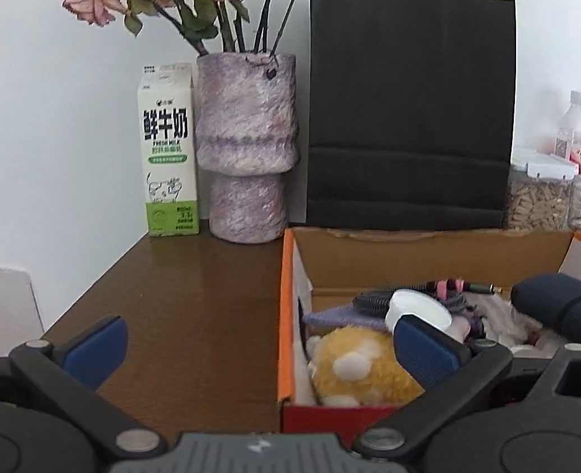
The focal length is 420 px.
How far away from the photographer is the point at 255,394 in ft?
0.937

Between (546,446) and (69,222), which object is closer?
(546,446)

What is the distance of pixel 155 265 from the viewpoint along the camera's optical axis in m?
0.478

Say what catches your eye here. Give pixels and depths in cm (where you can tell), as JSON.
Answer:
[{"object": "black paper bag", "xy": [412, 109], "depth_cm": 46.1}, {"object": "white cap", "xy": [419, 308]}, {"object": "cardboard box", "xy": [293, 288]}, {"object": "vase", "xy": [247, 148], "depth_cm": 48.2}, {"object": "milk carton", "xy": [168, 151], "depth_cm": 52.1}, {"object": "yellow plush toy", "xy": [355, 370], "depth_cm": 24.0}]

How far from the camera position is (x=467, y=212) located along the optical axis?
48.9cm

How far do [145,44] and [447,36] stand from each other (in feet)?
1.419

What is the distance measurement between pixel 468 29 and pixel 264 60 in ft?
0.804

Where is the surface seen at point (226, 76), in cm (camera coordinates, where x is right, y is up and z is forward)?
(-7.2, 18.3, 45.2)

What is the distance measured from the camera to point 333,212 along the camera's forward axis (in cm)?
51.1

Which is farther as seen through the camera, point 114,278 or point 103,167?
point 103,167

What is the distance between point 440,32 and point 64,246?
716mm

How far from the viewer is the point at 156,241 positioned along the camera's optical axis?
0.539 meters

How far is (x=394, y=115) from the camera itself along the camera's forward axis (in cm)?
46.6

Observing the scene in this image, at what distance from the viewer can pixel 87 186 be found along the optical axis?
0.658 meters

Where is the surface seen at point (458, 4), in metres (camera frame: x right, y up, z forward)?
(0.202, 0.268, 0.408)

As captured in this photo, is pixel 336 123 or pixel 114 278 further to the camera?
pixel 336 123

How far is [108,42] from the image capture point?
1.846 ft

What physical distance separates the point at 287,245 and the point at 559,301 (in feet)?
0.742
